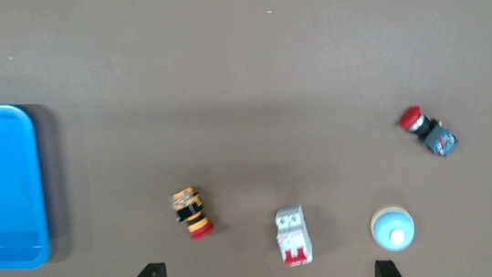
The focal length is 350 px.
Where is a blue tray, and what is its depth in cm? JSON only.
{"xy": [25, 247], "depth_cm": 58.1}
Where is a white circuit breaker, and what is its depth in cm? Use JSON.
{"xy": [295, 243], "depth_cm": 48.8}
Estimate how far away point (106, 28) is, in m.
0.521
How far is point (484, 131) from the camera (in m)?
0.512
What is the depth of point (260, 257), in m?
0.565
